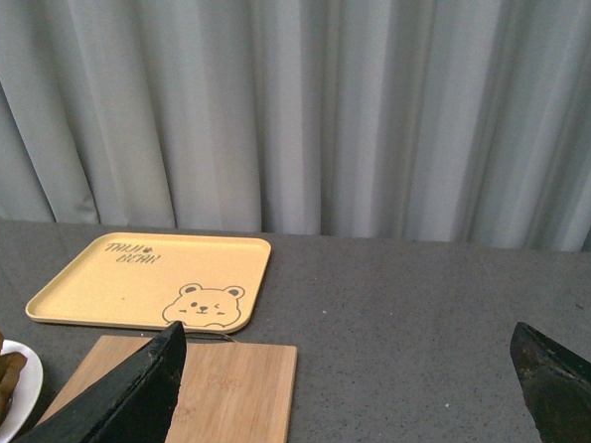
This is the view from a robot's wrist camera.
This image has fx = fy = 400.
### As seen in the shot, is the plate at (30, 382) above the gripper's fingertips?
No.

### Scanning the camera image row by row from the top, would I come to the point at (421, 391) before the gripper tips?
No.

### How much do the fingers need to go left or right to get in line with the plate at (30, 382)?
Left: 296 mm.

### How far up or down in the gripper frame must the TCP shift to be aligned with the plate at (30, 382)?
Down: 259 mm.

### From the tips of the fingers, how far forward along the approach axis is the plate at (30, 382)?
202 mm.

